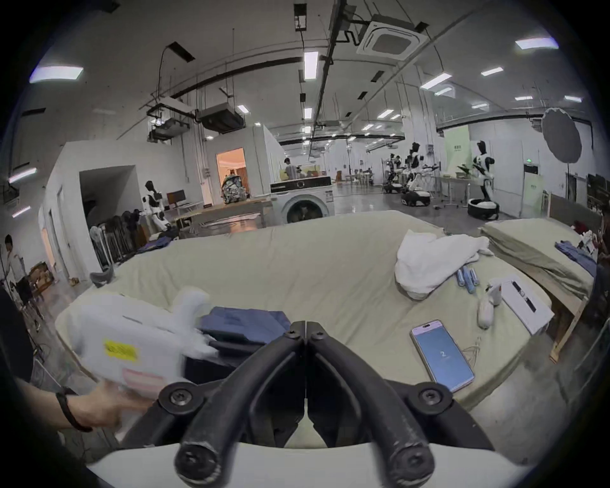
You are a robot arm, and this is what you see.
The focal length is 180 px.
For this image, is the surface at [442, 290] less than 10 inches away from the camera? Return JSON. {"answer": false}
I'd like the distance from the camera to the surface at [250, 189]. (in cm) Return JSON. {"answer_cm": 627.9}
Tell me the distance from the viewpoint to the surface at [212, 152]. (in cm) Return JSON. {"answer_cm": 565.6}
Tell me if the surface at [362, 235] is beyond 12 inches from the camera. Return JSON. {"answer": true}
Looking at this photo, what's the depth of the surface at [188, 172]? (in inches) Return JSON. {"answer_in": 204.7}
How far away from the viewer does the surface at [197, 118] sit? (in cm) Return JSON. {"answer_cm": 398.4}
